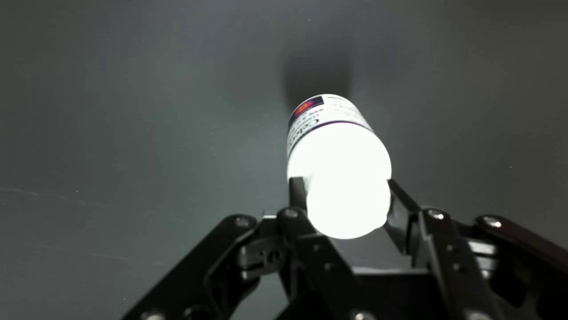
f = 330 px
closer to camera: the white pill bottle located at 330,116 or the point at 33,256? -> white pill bottle located at 330,116
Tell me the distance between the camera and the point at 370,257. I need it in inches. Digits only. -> 13.7
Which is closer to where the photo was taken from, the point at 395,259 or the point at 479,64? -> point at 479,64
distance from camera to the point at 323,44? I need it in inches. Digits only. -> 10.5
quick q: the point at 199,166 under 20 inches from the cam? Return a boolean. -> True
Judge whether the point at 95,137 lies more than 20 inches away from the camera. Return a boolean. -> False
